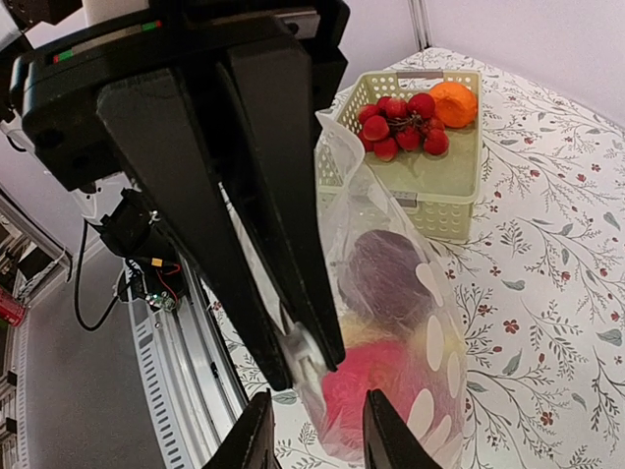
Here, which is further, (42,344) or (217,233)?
(42,344)

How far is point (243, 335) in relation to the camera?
69 mm

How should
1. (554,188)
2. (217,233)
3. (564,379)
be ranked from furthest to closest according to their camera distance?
(554,188), (564,379), (217,233)

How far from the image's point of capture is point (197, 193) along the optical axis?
63 millimetres

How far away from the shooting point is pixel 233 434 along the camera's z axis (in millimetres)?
69

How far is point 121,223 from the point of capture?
40.8 centimetres

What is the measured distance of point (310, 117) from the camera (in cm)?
7.3

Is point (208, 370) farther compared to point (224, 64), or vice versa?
point (208, 370)

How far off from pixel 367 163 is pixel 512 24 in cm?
43.6

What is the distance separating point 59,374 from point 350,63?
0.889 metres

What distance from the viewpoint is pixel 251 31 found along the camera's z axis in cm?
6.9

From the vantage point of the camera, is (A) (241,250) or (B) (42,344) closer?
(A) (241,250)

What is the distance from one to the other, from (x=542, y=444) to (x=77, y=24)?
2.851 ft

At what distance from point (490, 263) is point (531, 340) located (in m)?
0.102

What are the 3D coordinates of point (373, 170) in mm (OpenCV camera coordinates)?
(92, -96, 492)

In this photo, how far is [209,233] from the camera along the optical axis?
65mm

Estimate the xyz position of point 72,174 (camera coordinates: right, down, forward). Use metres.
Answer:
(-0.074, -0.018, 0.083)

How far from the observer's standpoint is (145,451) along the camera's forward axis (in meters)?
0.327

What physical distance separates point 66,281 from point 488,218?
0.810 m

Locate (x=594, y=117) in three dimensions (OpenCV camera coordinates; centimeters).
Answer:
(49.2, -20.3, 41.5)

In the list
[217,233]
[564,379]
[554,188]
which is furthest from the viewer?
[554,188]

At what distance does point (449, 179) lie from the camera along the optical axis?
0.435 meters

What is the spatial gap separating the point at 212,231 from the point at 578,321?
0.375 m
